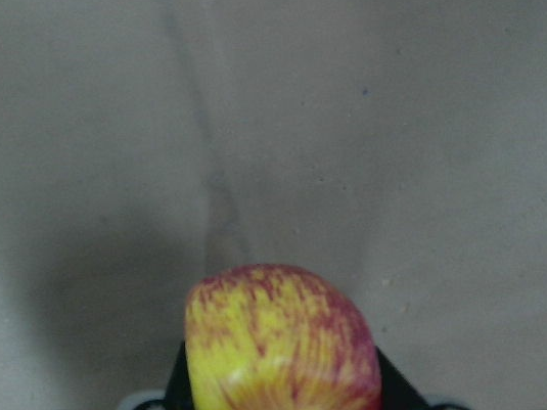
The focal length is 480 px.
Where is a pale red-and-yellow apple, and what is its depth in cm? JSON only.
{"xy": [283, 365], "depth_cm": 11.4}
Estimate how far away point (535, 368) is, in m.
0.220
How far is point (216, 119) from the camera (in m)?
0.189
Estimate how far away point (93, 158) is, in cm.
19.2
